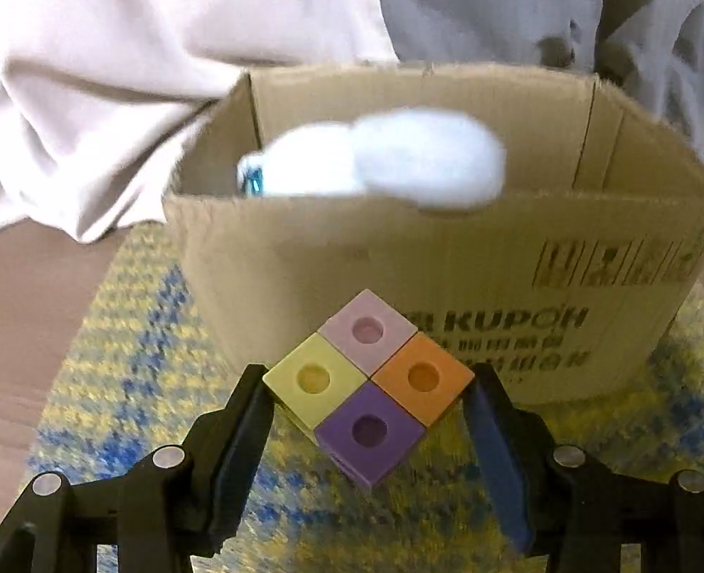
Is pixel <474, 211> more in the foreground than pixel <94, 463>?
yep
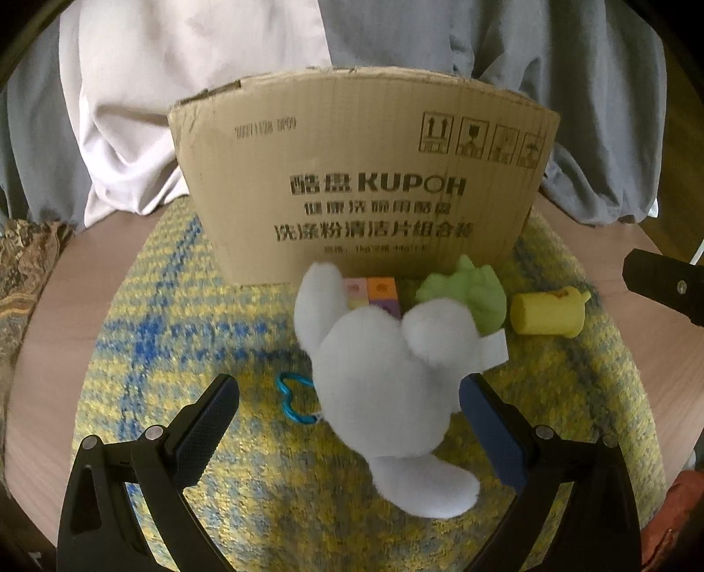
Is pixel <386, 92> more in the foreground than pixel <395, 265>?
yep
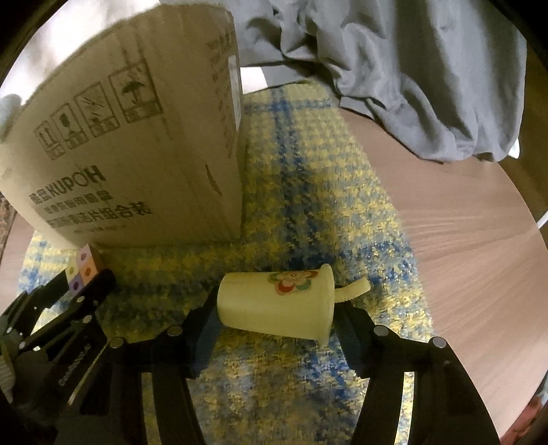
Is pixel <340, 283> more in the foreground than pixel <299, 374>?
nope
